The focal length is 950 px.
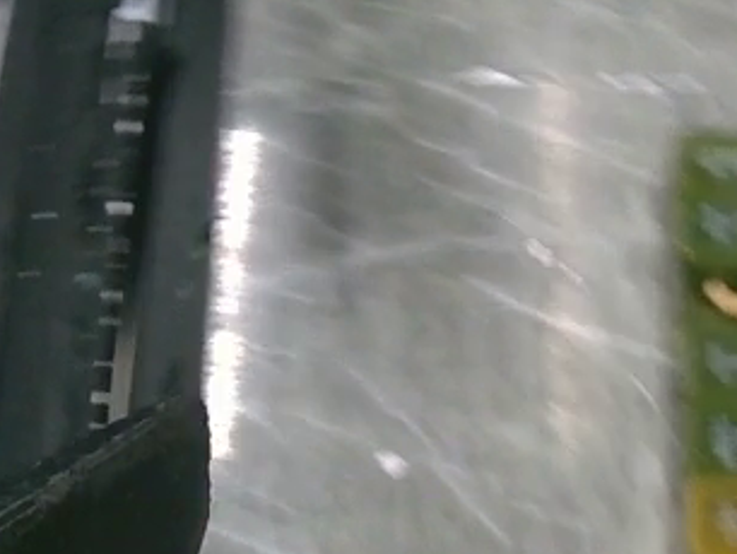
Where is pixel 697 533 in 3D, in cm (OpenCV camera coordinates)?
(11.8, 9.2, 32.5)

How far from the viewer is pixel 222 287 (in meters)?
0.396

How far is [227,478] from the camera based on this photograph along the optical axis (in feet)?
1.205

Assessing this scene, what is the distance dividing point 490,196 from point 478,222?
14mm

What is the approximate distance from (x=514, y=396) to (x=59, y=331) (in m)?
0.180

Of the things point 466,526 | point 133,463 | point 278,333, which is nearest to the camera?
point 133,463

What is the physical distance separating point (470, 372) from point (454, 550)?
0.070 metres

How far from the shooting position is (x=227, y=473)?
0.368 metres

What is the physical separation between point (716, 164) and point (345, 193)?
0.511 ft

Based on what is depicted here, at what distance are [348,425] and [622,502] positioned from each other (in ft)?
0.362

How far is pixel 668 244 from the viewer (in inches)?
15.42

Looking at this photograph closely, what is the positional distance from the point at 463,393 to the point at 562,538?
68 mm

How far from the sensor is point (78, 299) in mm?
396

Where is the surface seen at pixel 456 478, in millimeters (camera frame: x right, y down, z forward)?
(34, 77, 361)

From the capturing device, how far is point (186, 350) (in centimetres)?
38.8

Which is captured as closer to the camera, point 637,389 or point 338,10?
point 637,389

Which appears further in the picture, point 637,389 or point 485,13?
point 485,13

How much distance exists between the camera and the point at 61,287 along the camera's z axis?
1.304ft

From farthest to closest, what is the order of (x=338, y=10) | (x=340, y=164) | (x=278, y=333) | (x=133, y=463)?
(x=338, y=10), (x=340, y=164), (x=278, y=333), (x=133, y=463)

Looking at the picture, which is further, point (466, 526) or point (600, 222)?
point (600, 222)

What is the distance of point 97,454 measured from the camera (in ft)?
0.397

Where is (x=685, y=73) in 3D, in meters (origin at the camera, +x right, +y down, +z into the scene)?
(0.145, -0.094, 0.421)

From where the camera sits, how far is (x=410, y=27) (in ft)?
1.433
